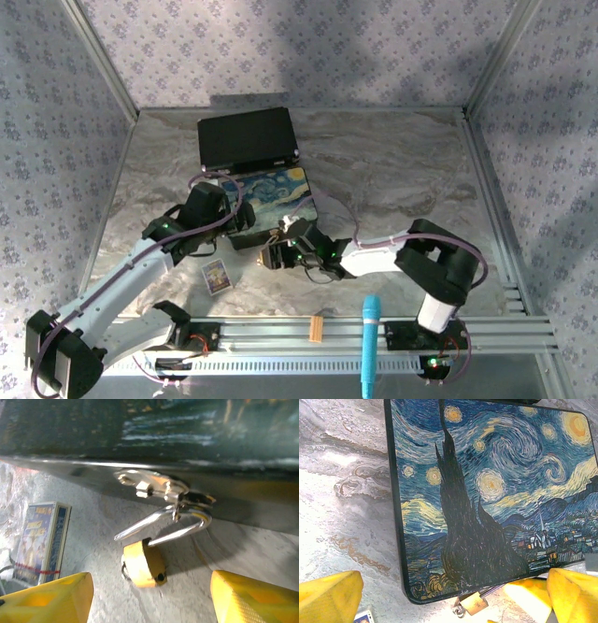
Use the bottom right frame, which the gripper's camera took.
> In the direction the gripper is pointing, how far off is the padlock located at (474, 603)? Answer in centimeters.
8.1 centimeters.
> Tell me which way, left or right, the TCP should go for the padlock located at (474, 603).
Right.
